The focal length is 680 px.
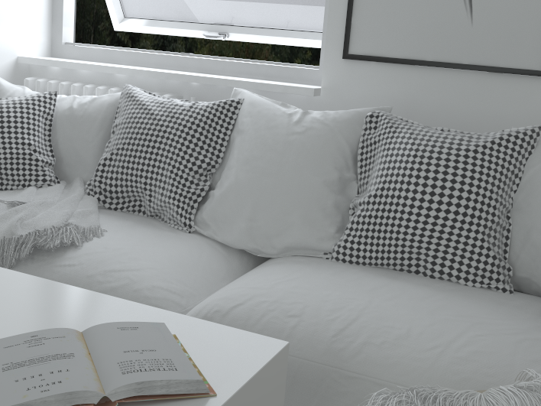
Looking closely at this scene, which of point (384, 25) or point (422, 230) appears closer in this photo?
point (422, 230)

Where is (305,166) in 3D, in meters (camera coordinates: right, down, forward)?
(0.11, -0.11, 2.07)

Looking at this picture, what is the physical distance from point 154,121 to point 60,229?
21.2 inches

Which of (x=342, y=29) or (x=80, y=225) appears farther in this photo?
(x=342, y=29)

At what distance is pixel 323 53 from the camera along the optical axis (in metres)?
2.67

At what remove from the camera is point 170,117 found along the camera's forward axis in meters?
2.32

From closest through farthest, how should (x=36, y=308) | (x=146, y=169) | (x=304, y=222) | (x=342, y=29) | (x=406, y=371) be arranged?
(x=36, y=308)
(x=406, y=371)
(x=304, y=222)
(x=146, y=169)
(x=342, y=29)

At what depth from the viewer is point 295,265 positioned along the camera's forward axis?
76.3 inches

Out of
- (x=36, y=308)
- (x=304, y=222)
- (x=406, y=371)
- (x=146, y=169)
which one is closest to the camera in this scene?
(x=36, y=308)

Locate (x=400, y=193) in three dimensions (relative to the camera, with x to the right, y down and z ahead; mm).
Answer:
(369, -26, 1909)

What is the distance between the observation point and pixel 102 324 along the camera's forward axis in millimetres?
1212

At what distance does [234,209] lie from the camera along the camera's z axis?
2114mm

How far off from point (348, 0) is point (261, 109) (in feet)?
1.85

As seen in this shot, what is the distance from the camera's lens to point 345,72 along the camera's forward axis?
8.23 ft

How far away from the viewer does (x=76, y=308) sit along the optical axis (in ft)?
4.48

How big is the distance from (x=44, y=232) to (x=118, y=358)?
3.17ft

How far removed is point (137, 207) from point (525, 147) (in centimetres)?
127

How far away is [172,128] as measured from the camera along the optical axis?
2.29 metres

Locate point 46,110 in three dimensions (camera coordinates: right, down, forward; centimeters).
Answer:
(-81, -33, 245)

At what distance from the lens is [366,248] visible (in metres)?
1.93

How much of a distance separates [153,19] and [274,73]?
0.96 meters

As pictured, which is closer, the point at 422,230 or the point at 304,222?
the point at 422,230

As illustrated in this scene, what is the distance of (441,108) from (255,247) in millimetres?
864
